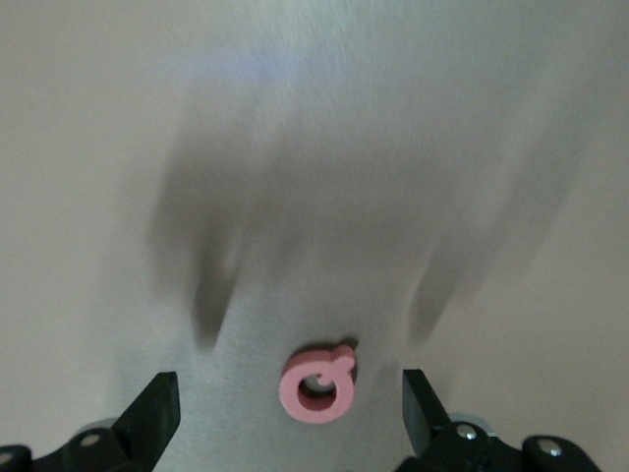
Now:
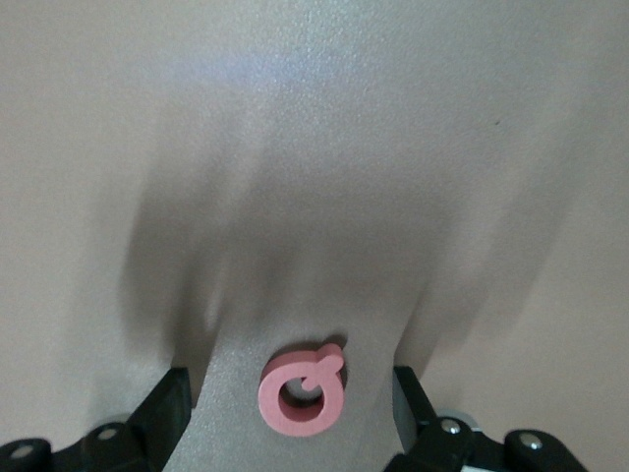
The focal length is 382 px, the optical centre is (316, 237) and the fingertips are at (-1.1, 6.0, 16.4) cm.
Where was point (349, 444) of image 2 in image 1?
[356, 431]
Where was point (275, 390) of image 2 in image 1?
[294, 383]
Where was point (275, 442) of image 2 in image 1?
[292, 426]
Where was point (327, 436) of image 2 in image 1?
[338, 423]
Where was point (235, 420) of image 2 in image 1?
[257, 407]
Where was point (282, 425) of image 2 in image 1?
[299, 413]
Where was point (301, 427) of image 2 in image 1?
[315, 415]
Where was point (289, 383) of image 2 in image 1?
[307, 378]
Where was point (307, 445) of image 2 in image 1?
[319, 431]
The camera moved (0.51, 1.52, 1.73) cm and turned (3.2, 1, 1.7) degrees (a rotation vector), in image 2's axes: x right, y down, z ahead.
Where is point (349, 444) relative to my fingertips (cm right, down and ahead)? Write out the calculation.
Same point in image 1: (356, 431)
Lens distortion: small
Corrected for the turn = (356, 431) rotated by (-3.2, -1, -1.7) degrees = (357, 457)
Disparity in y = 457 - 444 = 13 px
Pixels from centre = 457 - 237 = 220 px
Depth = (focal length * move down - pixels from centre * move ahead) / disparity = (382 * 1.52 - 220 * 1.73) / 13 = (580.64 - 380.6) / 13 = 200.04 / 13 = 15.4 cm
Right of the camera = (x - centre x) * depth / focal length = (349 - 316) * 15.4 / 382 = 1.3 cm
Down from the camera = (y - centre y) * depth / focal length = (444 - 237) * 15.4 / 382 = 8.3 cm
From the fingertips = (right, down, depth) - fingertips = (1.3, 8.3, 15.4) - (-1.1, 6.0, 16.4) = (2.4, 2.3, -1.0) cm
Would the fingertips close on that exact spot? no
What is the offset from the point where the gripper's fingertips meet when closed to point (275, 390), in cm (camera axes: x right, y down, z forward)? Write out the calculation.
Same point in image 1: (294, 383)
Lens distortion: small
Corrected for the turn = (294, 383) rotated by (-3.2, -1, -1.7) degrees = (291, 409)
Disparity in y = 409 - 390 = 19 px
Pixels from centre = 409 - 237 = 172 px
Depth = (focal length * move down - pixels from centre * move ahead) / disparity = (382 * 1.52 - 172 * 1.73) / 19 = (580.64 - 297.56) / 19 = 283.08 / 19 = 14.9 cm
Right of the camera = (x - centre x) * depth / focal length = (275 - 316) * 14.9 / 382 = -1.6 cm
Down from the camera = (y - centre y) * depth / focal length = (390 - 237) * 14.9 / 382 = 6.0 cm
From the fingertips = (right, down, depth) - fingertips = (-1.6, 6.0, 14.9) - (-1.1, 6.0, 16.4) = (-0.5, 0.0, -1.5) cm
Would the fingertips close on that exact spot? yes
